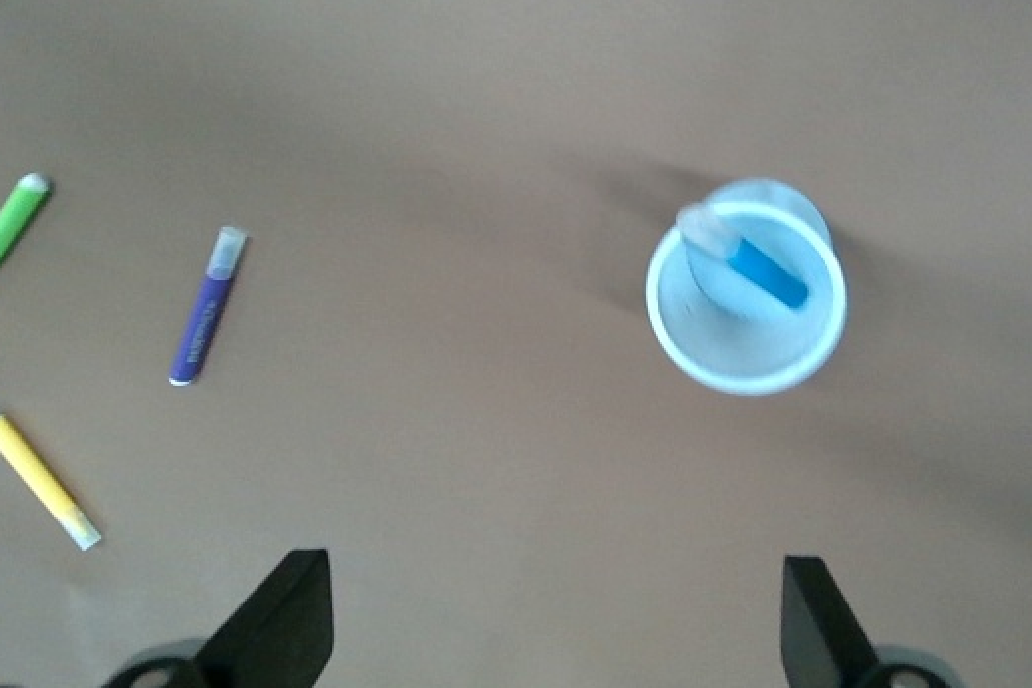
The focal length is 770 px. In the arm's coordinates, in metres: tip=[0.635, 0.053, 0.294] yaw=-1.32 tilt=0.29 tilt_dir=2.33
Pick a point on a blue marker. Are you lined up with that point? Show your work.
Blue marker: at (700, 225)
Going straight down, the gripper lands at: (723, 269)
Offset right in the image ≈ 0.000 m
Offset up in the image ≈ 0.042 m
Image right, in the arm's axes = (cos(yaw), sin(yaw)) = (cos(-1.32), sin(-1.32)) = (0.248, -0.969)
Image up, in the arm's axes = (-sin(yaw), cos(yaw)) = (0.969, 0.248)
Move = offset right × image right + offset up × image up = 0.000 × (0.248, -0.969) + 0.042 × (0.969, 0.248) = (0.041, 0.010) m
New position = tip + move = (0.635, 0.053) + (0.041, 0.010) = (0.676, 0.063) m
Distance to move = √(0.041² + 0.010²) = 0.042 m
Lined up (within 0.02 m)? 0.042 ≥ 0.02, so no
